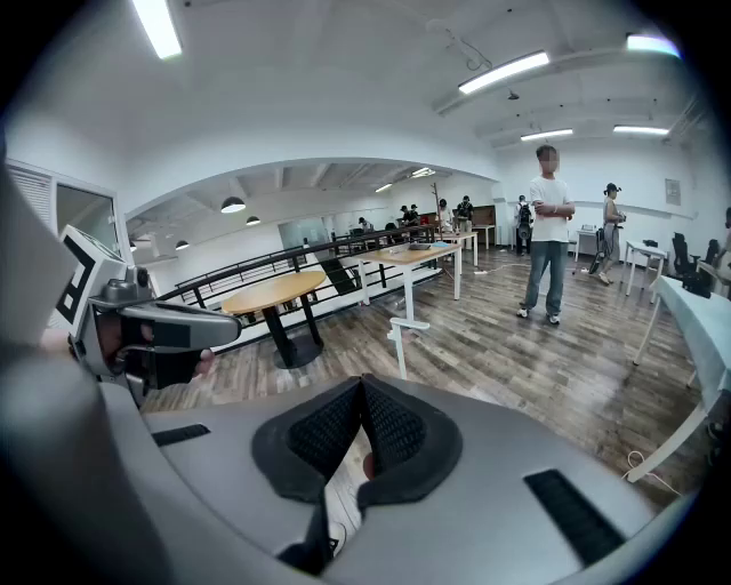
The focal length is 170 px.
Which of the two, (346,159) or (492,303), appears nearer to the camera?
(492,303)

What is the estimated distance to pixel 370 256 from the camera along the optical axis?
2.159 metres

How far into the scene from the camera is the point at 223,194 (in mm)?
4473

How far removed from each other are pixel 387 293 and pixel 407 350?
138.5 cm

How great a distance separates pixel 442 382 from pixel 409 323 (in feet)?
3.164

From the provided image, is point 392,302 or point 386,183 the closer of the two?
point 392,302

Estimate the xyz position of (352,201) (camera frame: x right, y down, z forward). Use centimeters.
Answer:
(-47.9, -379.1, 701.9)

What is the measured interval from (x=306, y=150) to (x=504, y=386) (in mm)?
3152

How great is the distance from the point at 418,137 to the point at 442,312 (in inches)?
122.09

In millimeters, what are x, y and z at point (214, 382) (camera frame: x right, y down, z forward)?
(-1590, 993, 1368)

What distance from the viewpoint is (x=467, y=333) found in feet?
5.085

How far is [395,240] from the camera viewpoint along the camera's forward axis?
4.682 metres

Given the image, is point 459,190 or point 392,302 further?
point 459,190

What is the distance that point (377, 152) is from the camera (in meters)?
2.243

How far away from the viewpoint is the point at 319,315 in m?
2.390

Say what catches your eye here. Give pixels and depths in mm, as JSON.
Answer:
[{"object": "handle", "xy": [400, 339], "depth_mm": 545}]

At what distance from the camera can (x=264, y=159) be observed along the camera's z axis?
5.375 ft

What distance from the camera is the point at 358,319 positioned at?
2218 millimetres
